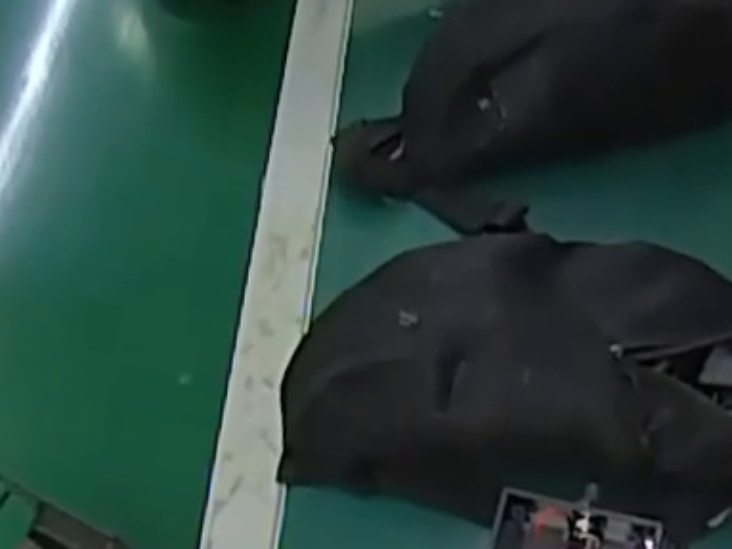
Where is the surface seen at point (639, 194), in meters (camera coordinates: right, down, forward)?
(0.183, -0.054, 0.795)

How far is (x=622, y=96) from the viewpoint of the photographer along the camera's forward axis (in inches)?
31.65

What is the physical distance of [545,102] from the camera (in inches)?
31.33

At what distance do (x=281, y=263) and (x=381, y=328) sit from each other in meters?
0.164

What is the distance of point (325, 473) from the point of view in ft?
2.211

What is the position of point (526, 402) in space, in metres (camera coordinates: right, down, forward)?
(0.083, 0.066, 0.617)

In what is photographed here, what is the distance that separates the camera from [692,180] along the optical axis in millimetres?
798

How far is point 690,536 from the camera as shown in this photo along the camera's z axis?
623mm

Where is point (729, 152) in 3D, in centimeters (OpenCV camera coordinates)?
(24.8, -8.4, 80.6)

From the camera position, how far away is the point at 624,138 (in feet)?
2.674

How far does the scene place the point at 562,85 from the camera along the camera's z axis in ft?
2.602

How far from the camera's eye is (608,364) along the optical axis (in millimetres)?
611

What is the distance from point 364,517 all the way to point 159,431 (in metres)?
0.135

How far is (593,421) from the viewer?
60.7 cm
